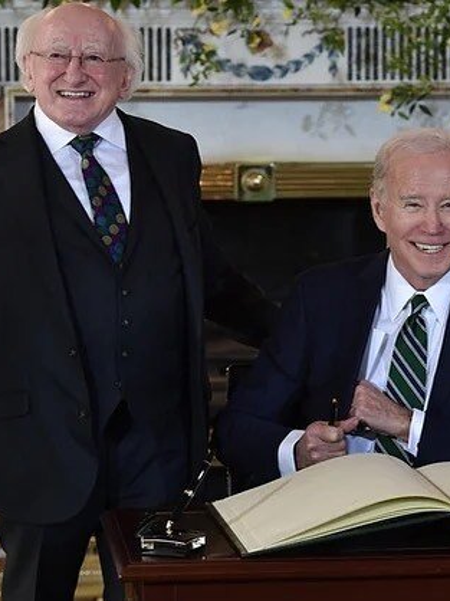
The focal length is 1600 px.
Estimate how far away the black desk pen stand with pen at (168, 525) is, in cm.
198.5
